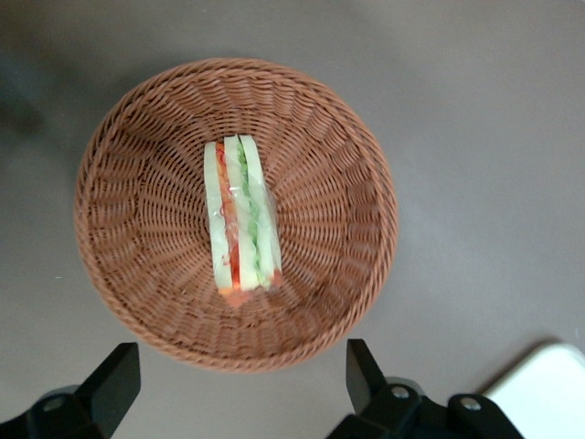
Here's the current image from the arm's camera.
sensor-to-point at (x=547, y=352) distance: 16.5 inches
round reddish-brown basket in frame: yes
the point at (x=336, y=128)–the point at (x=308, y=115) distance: 1.2 inches
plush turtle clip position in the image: can't see any plush turtle clip
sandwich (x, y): (x=242, y=220)
